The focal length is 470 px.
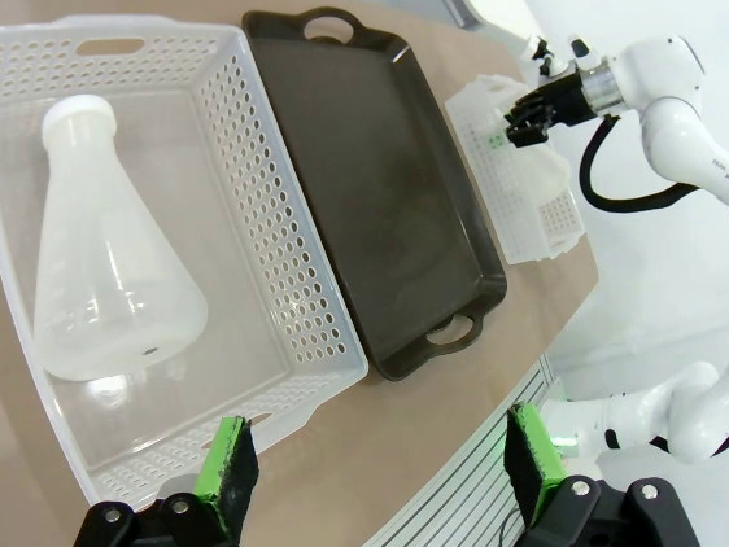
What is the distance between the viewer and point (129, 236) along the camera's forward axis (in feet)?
0.788

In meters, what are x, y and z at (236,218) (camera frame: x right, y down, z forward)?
(-0.104, -0.045, 0.372)

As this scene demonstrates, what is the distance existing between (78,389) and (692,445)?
2.878 feet

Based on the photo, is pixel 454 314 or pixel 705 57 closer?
pixel 454 314

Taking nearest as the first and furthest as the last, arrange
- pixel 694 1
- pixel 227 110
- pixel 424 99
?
1. pixel 227 110
2. pixel 424 99
3. pixel 694 1

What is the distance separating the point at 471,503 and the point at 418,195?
0.527 m

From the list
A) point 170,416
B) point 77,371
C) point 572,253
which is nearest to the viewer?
point 77,371

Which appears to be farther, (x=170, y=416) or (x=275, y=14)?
(x=275, y=14)

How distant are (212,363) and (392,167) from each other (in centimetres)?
31.3

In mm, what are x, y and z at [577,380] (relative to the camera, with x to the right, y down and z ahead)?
(868, 429, 1745)

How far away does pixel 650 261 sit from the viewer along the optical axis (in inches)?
56.05

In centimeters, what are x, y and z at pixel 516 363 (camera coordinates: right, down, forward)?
(21.8, 12.8, 64.1)

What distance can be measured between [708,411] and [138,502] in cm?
84.2

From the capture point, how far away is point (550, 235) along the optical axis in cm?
81.4

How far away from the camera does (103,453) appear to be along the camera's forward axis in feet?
0.845

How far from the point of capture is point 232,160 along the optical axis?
0.360m

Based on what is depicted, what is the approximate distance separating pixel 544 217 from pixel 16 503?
86.5 centimetres

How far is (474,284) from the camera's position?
1.966ft

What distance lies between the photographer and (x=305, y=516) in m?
0.351

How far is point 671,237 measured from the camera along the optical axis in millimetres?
1348

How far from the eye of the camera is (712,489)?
1.315 meters

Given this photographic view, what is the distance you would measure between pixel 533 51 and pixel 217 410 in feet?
1.919

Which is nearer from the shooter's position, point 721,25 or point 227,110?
point 227,110
